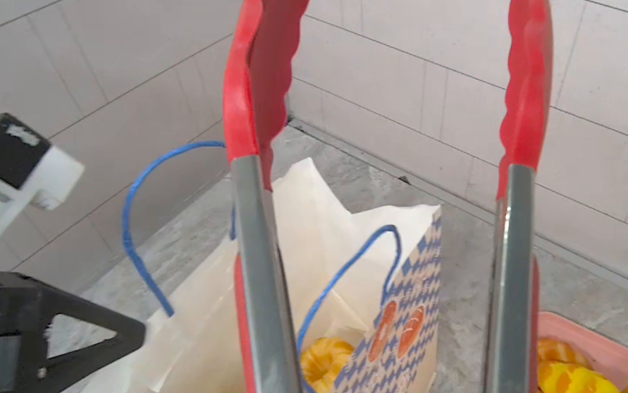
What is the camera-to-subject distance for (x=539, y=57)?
108 millimetres

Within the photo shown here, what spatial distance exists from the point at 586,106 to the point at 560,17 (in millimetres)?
108

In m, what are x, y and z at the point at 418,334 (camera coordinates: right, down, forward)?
(0.100, 0.123, 0.433)

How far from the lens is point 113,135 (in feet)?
2.47

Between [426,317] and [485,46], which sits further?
[485,46]

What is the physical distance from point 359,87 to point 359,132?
0.280 feet

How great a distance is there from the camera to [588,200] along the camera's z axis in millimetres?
615

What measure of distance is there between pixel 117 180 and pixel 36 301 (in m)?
0.54

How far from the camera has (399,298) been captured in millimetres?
362

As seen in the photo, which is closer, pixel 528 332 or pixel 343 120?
pixel 528 332

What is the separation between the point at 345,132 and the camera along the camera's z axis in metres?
0.90

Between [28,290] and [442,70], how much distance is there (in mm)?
566

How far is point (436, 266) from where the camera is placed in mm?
420

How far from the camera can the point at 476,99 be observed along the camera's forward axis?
2.163 ft

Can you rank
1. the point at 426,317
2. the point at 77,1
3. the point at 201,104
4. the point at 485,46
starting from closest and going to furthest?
the point at 426,317
the point at 485,46
the point at 77,1
the point at 201,104

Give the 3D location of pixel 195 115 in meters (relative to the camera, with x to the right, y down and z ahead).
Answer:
(-0.186, -0.121, 0.847)

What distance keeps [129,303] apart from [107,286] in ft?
0.15

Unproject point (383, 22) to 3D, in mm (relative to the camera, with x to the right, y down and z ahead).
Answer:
(106, -233, 702)

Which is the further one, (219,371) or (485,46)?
(485,46)

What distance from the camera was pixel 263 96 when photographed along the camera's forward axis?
0.12 metres

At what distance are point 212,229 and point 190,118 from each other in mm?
185

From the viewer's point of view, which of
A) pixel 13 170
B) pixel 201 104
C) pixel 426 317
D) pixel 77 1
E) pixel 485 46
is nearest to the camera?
pixel 13 170

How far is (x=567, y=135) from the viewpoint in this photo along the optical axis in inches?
23.11
